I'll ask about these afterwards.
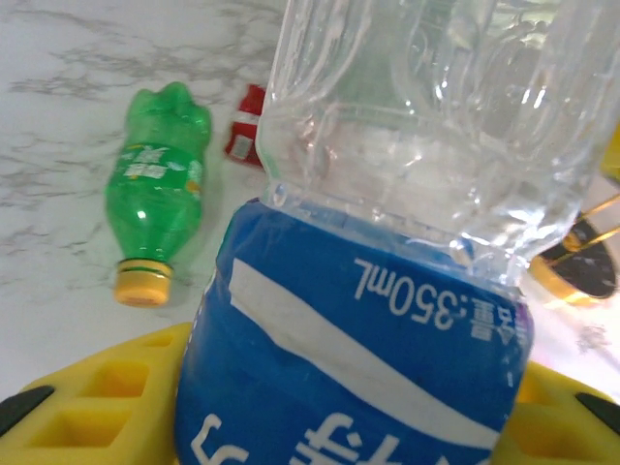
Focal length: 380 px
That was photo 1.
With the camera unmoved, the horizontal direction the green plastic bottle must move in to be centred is right.
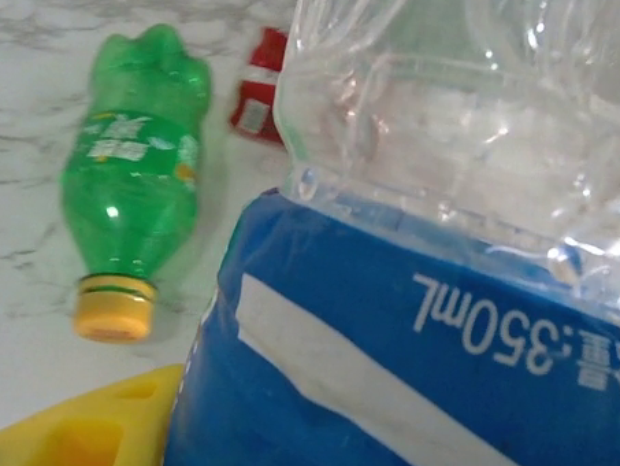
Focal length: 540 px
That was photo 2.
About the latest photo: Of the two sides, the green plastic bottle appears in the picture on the left.
